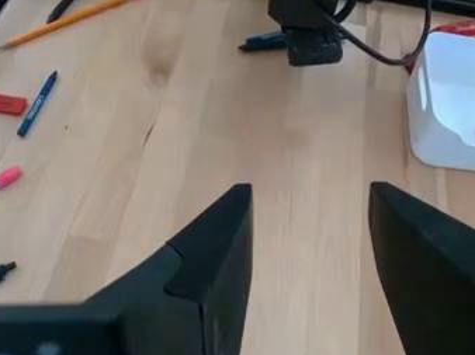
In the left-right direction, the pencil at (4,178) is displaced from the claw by 28.0 centimetres to the left.
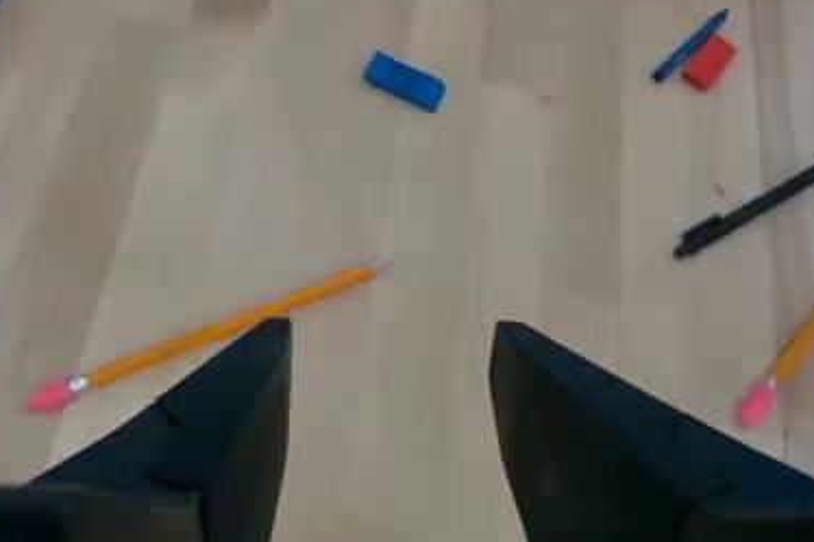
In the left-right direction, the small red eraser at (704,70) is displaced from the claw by 23.8 centimetres to the right.
